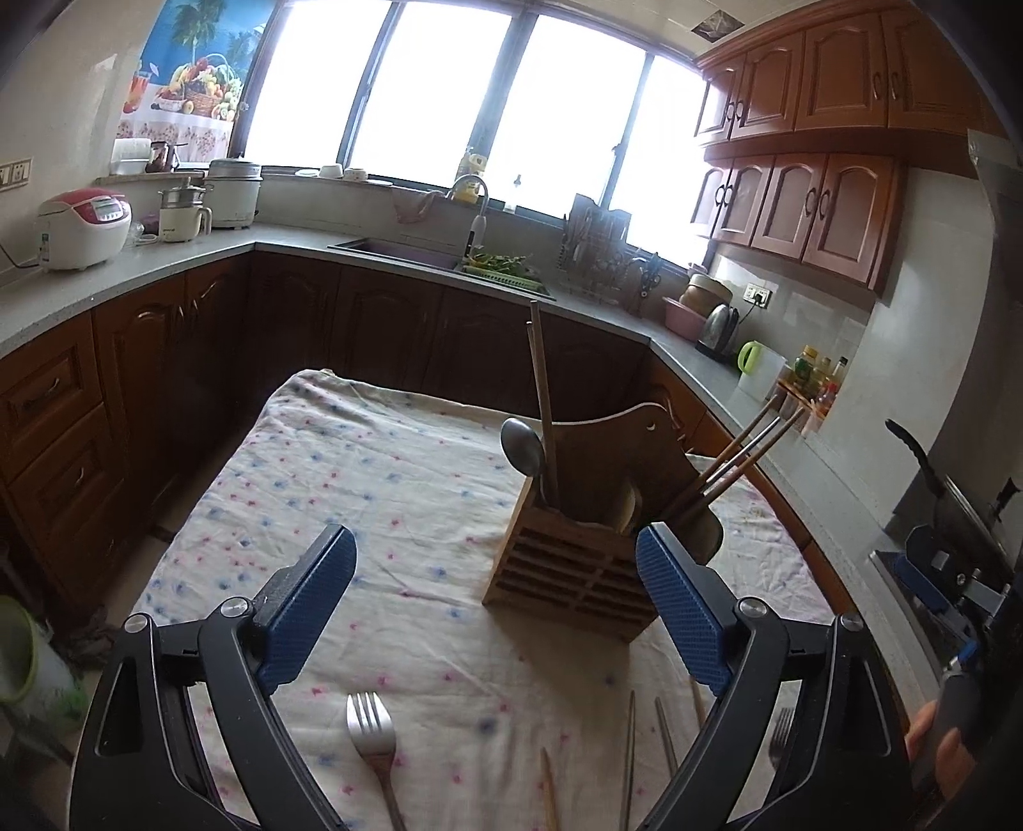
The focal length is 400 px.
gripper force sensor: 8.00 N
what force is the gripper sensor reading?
the gripper force sensor reads 8.00 N.

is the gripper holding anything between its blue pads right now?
no, the gripper is open and isn't holding anything.

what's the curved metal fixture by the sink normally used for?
running water for washing

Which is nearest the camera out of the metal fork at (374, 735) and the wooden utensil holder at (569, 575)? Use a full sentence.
Checking the metal fork at (374, 735) against the wooden utensil holder at (569, 575), the one with less depth is the metal fork.

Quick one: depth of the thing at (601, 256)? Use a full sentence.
Relative to the camera, the thing at (601, 256) sits at a depth of 1477 millimetres.

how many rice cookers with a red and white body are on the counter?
there is one red and white rice cooker.

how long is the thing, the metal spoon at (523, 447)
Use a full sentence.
Taking its longest dimension, the metal spoon at (523, 447) measures about 38 millimetres.

